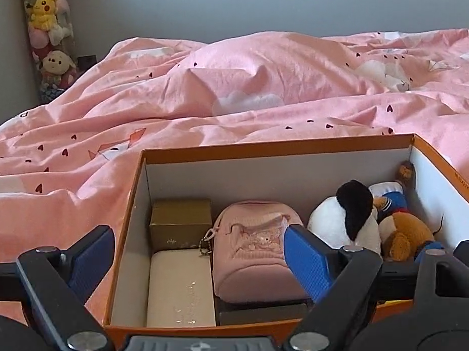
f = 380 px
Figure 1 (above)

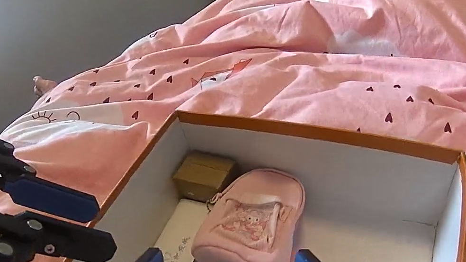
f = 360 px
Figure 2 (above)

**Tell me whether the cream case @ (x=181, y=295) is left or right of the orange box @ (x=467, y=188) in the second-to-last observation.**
left

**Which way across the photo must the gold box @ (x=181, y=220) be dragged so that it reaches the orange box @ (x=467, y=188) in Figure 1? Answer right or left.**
right

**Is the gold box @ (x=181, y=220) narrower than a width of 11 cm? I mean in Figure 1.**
yes

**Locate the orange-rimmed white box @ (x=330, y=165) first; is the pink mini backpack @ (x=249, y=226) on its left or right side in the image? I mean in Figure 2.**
left

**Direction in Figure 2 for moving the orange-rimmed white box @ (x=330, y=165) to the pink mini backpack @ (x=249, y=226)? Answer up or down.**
down

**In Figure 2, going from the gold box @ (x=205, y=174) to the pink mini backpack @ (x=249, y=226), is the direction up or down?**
down

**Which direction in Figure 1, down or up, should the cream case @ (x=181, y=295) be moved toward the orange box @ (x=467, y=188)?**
up

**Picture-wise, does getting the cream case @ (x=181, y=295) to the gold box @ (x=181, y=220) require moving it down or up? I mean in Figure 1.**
up

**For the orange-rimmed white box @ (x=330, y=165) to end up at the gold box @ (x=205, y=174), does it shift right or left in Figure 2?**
left

